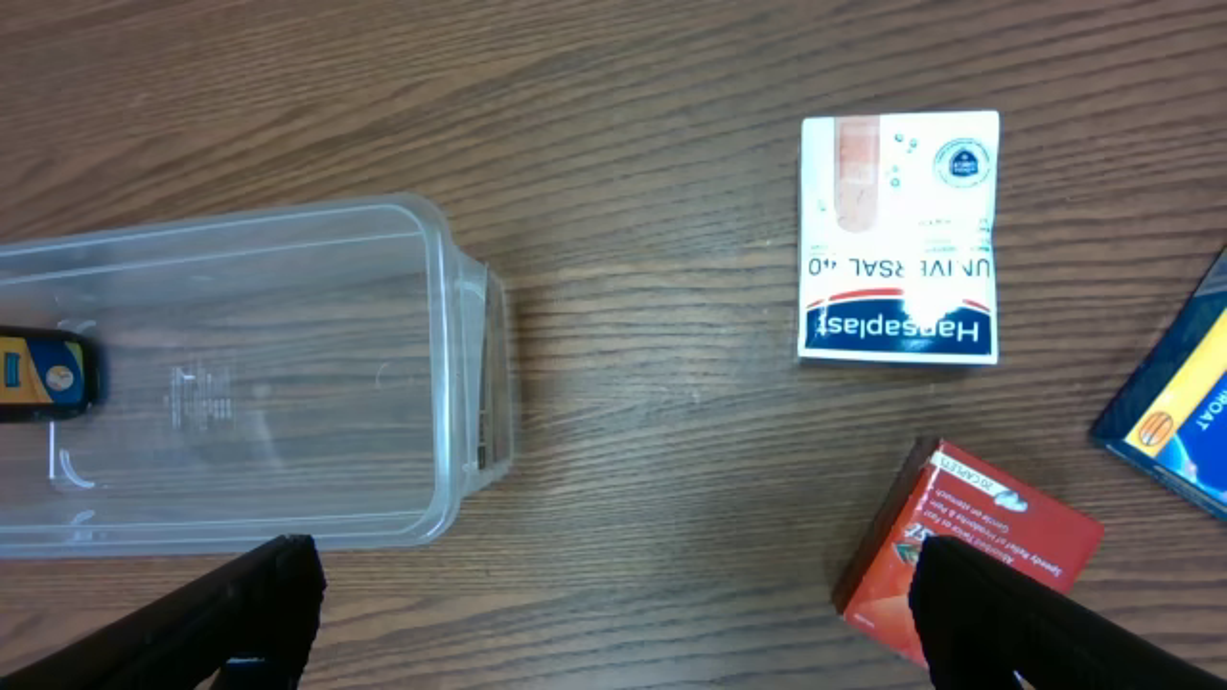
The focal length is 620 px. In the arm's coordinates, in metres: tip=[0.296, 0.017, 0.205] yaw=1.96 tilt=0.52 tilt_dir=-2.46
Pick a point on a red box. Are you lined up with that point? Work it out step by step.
Red box: pixel (951, 497)
Where the gripper would land: (682, 443)
Error right in the picture ≈ 0.111 m
Error up in the picture ≈ -0.017 m
Picture right, in the arm's axes = (cos(yaw), sin(yaw)) = (cos(1.96), sin(1.96)) = (-0.379, 0.925)
Picture up, in the arm's axes = (-sin(yaw), cos(yaw)) = (-0.925, -0.379)
Move = error right × picture right + error up × picture up = 0.111 × (-0.379, 0.925) + (-0.017) × (-0.925, -0.379) = (-0.026, 0.109) m
New position = tip + move = (0.296, 0.017) + (-0.026, 0.109) = (0.270, 0.126) m
Length of the move = √((-0.026)² + 0.109²) = 0.112 m
Lined up (within 0.02 m)? 0.112 ≥ 0.02, so no
